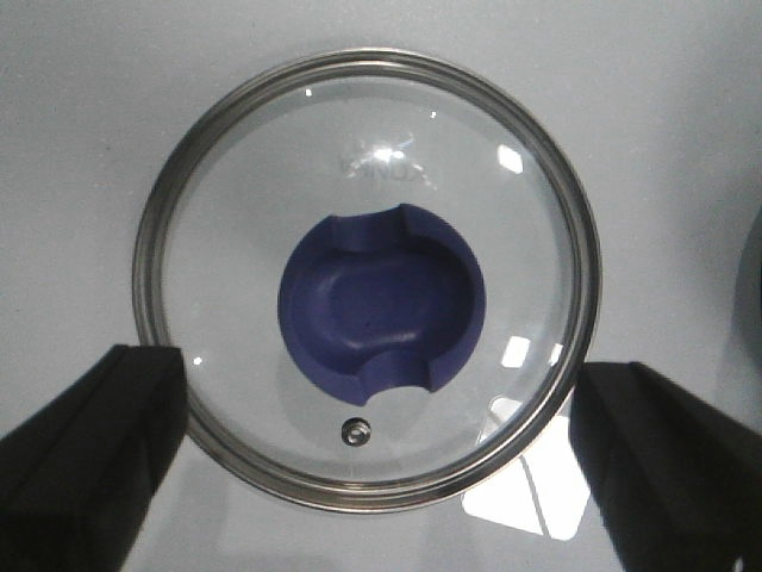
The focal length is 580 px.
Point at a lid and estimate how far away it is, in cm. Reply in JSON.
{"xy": [366, 250], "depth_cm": 17.8}
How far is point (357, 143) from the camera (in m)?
0.23
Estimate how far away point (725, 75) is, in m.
0.23
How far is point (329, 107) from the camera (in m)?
0.23
